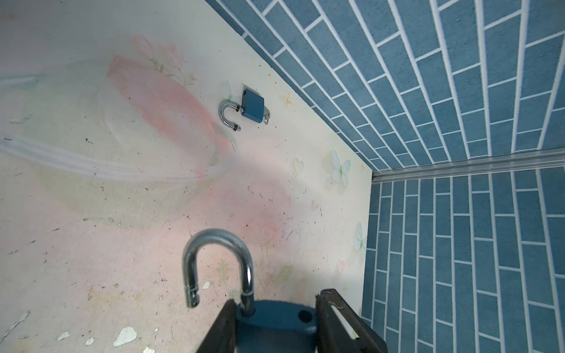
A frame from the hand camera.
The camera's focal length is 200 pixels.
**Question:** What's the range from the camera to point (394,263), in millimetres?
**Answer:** roughly 656 mm

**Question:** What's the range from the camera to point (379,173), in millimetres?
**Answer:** roughly 745 mm

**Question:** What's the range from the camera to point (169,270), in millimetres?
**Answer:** roughly 265 mm

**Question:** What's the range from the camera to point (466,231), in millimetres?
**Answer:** roughly 552 mm

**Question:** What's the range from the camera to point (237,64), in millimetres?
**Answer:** roughly 354 mm

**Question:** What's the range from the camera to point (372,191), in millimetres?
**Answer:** roughly 773 mm

